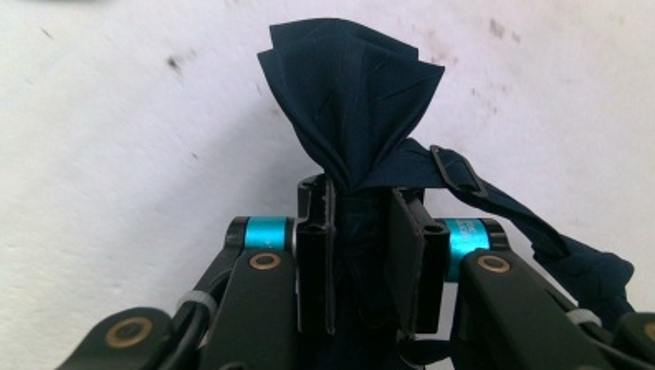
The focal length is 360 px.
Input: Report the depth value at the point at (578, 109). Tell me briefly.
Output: Roughly 15.8 cm from the viewpoint.
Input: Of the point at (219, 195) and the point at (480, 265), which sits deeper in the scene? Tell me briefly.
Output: I'd go with the point at (219, 195).
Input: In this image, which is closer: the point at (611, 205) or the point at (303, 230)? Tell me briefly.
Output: The point at (303, 230) is closer.
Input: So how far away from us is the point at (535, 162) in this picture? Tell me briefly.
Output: Depth: 15.1 cm.
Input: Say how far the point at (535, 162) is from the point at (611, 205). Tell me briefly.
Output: About 3.5 cm, straight-line.
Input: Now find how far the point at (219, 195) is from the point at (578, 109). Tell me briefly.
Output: It comes to 15.8 cm.
